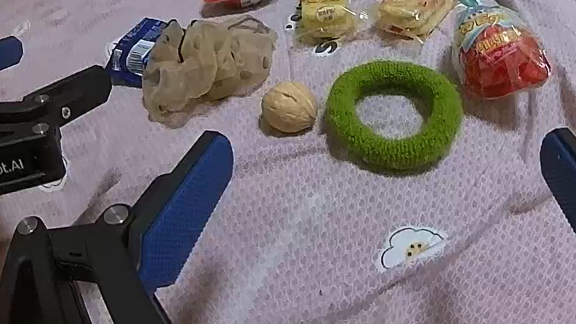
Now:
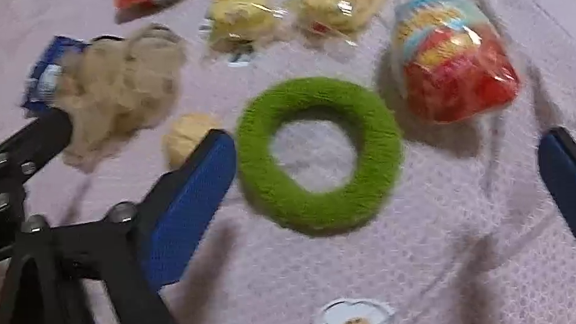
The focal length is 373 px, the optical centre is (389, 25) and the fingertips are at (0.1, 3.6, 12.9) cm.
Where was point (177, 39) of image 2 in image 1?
[268, 30]
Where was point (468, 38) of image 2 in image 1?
[513, 33]
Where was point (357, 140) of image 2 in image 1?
[424, 110]
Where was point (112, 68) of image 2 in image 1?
[217, 42]
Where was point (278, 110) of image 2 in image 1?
[364, 82]
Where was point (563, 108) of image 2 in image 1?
out of view
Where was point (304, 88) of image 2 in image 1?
[386, 67]
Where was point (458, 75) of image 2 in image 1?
[506, 58]
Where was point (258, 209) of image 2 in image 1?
[342, 156]
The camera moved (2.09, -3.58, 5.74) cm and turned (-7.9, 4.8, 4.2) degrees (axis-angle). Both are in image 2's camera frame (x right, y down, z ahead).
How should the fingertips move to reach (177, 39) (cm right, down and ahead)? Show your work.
Same point in image 1: (268, 30)
Lens distortion: too large to triangulate
Estimated depth ≈ 21.9 cm
Right of the camera ≈ -14.1 cm
Down from the camera ≈ 0.9 cm
Offset = (right, down, depth) - fingertips = (-14.1, 0.9, 21.9) - (0.1, 3.6, 12.9) = (-14.2, -2.7, 9.0) cm
Would closing now pinch that exact spot? no
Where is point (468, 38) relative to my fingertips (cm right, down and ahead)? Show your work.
Same point in image 1: (513, 33)
Lens distortion: small
Without the rotation = (513, 33) rotated by (7.9, -4.8, -4.2) degrees = (478, -26)
Parallax in y = -26 - 38 = -64 px
Pixels from centre = -26 - 25 = -51 px
Depth = (focal length * move down - pixels from centre * move ahead) / parallax = (373 * (-3.58) - (-51) * 5.74) / (-64) = (-1335.34 - (-292.74)) / (-64) = -1042.6 / (-64) = 16.3 cm
Right of the camera = (x - centre x) * depth / focal length = (468 - 389) * 16.3 / 373 = 3.5 cm
Down from the camera = (y - centre y) * depth / focal length = (38 - 25) * 16.3 / 373 = 0.6 cm
Offset = (right, down, depth) - fingertips = (3.5, 0.6, 16.3) - (0.1, 3.6, 12.9) = (3.4, -3.0, 3.4) cm
Would closing now pinch that exact spot? no
